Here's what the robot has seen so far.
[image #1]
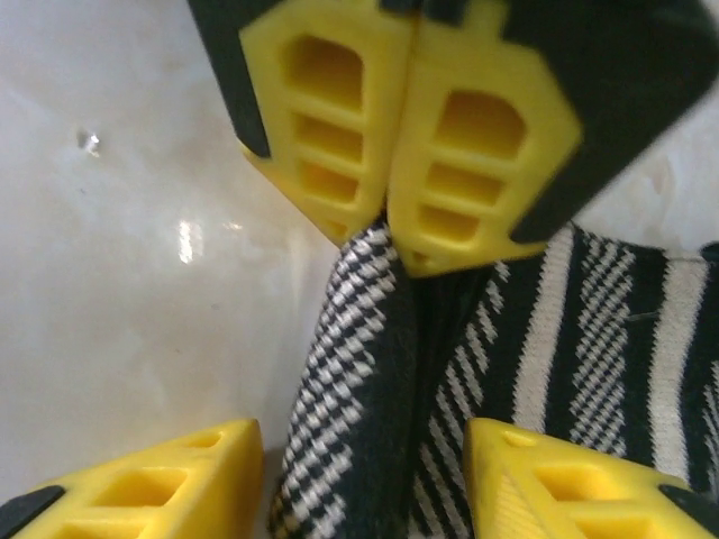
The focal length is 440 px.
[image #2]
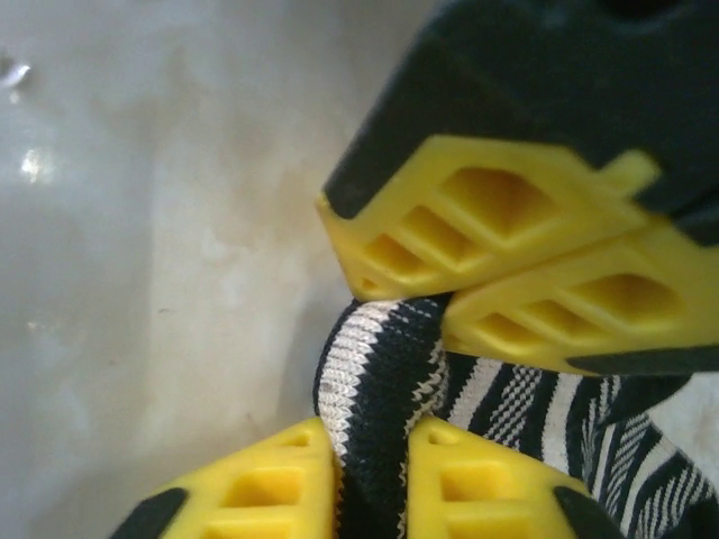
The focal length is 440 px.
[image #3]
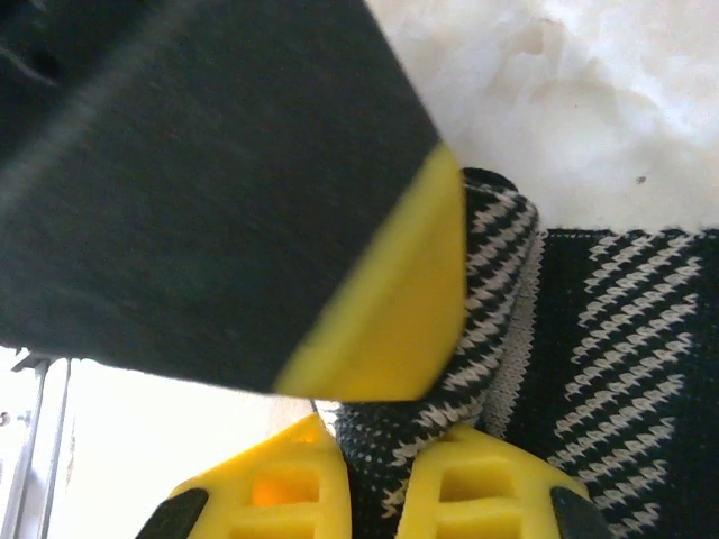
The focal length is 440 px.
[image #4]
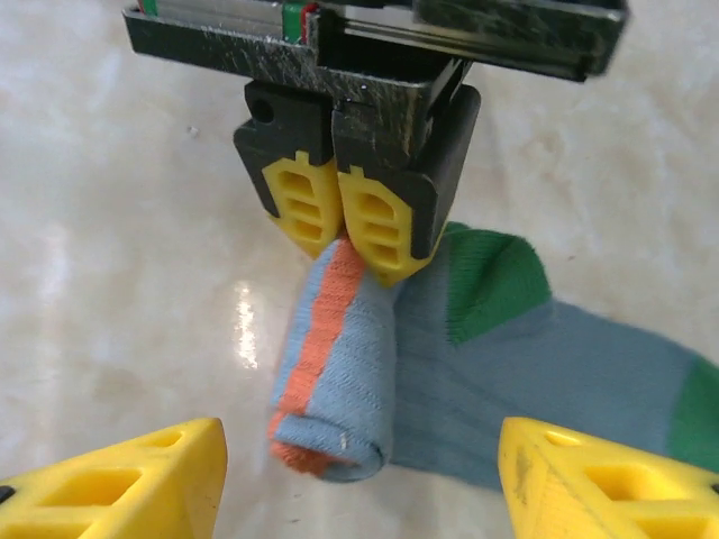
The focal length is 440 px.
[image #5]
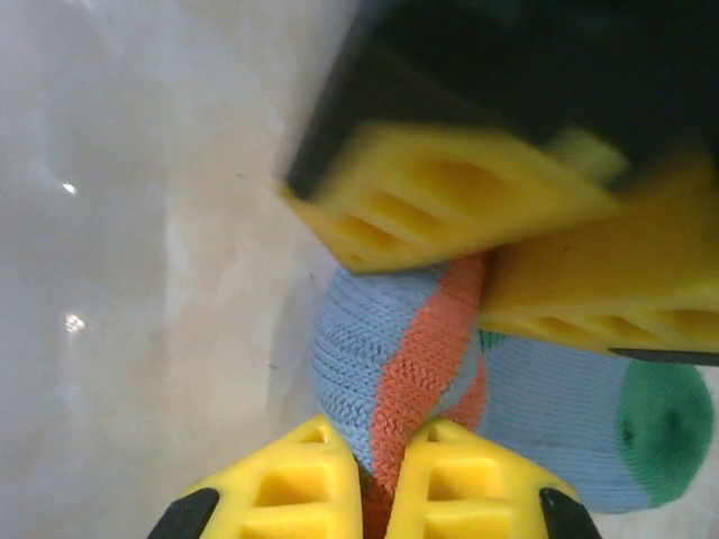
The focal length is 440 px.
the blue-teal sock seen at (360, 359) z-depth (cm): 8
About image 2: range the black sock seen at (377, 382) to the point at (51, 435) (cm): 5
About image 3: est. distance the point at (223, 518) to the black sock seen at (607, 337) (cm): 8
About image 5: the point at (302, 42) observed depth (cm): 10
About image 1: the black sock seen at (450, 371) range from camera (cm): 11
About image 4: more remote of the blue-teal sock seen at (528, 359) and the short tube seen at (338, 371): blue-teal sock
